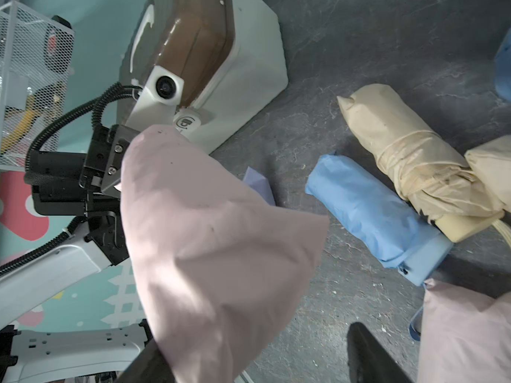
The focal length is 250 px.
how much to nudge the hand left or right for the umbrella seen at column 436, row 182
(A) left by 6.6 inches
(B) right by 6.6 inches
(B)
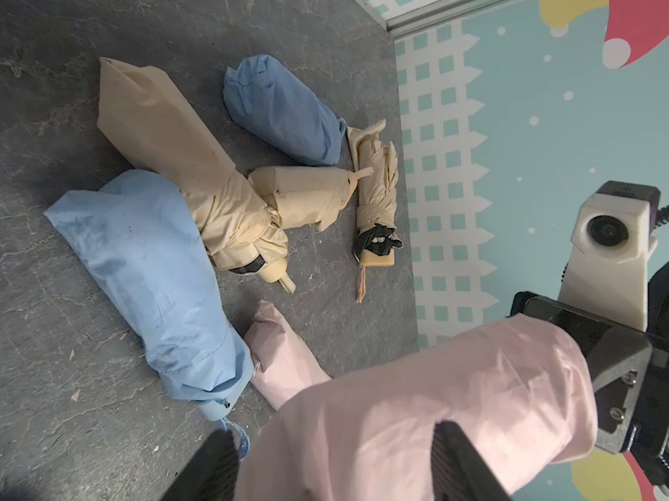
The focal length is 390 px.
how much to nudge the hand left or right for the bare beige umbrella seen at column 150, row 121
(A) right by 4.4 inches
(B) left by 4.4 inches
(B)
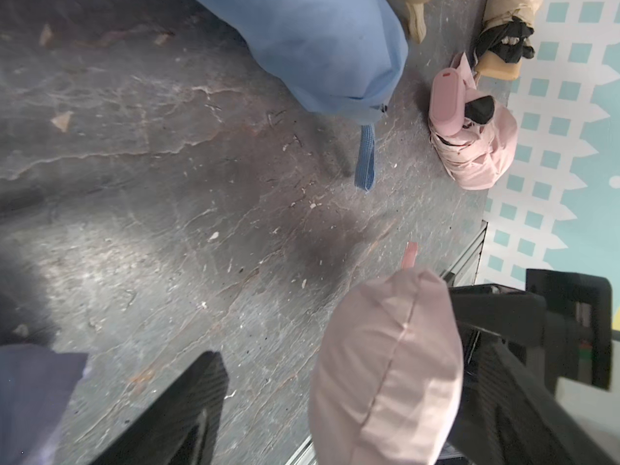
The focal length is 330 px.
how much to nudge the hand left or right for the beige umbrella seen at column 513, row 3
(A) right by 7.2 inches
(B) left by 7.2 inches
(A)
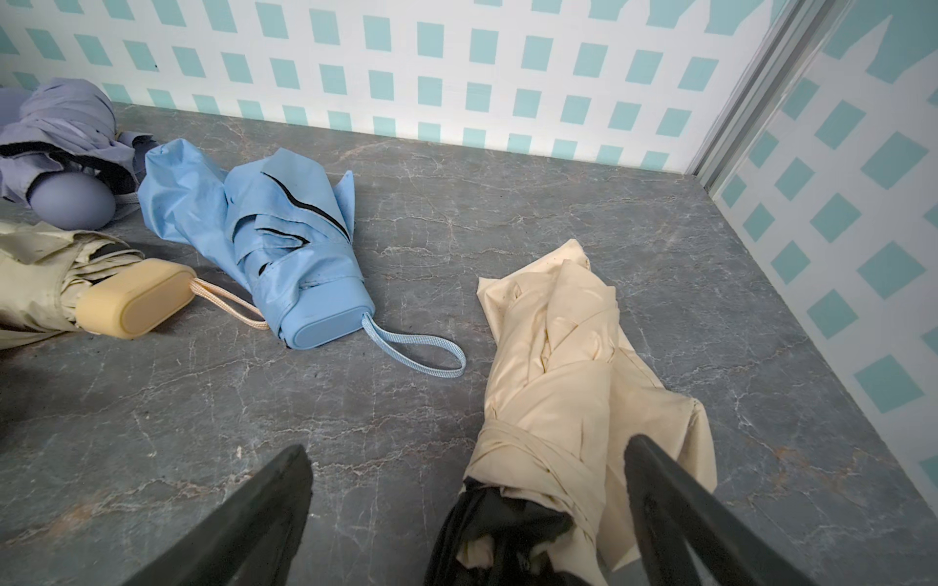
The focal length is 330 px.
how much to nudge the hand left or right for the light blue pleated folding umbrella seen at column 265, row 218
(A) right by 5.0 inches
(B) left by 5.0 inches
(B)
